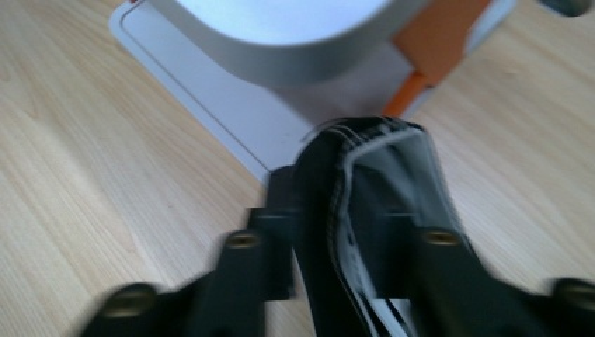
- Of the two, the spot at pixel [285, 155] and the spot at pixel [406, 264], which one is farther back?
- the spot at pixel [285, 155]
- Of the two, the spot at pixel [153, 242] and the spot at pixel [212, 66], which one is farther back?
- the spot at pixel [212, 66]
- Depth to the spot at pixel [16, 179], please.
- 23 cm
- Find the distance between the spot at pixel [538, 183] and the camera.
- 21 cm
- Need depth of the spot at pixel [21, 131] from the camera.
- 24 cm
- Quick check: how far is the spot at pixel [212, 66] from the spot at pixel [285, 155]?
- 10 cm
